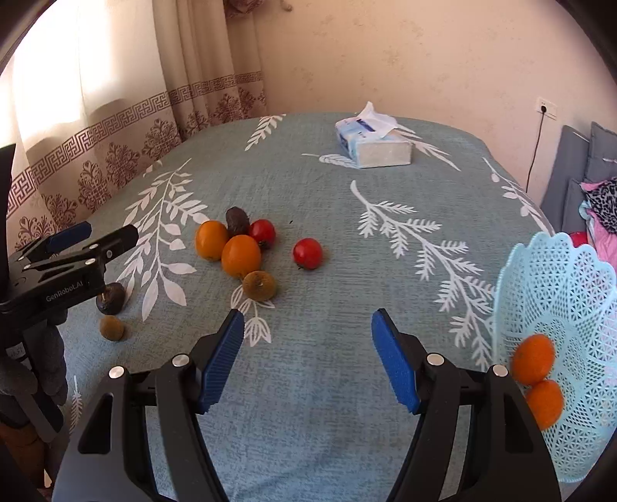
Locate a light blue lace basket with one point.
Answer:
(559, 294)

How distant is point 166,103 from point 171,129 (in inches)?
3.16

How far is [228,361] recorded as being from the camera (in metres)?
0.090

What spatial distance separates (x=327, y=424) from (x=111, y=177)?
642 millimetres

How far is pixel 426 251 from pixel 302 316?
0.439 feet

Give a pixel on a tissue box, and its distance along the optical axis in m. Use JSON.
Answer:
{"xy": [372, 145], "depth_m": 0.306}

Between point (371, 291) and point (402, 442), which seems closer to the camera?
point (402, 442)

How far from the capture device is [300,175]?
0.327 m

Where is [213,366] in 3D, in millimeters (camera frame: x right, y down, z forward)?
(-34, 41, 75)

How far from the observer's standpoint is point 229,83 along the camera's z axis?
0.656 meters

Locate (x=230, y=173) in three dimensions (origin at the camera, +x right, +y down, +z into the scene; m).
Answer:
(-0.124, -0.132, 0.364)

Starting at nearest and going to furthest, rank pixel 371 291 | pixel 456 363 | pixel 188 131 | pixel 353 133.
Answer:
pixel 456 363, pixel 371 291, pixel 353 133, pixel 188 131

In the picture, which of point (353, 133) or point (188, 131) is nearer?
point (353, 133)

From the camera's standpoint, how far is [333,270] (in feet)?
0.686

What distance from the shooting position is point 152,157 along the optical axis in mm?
527

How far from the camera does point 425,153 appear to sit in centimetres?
35.8

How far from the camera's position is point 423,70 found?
73.0cm

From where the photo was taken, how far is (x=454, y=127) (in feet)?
2.842

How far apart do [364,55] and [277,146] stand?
0.820 meters
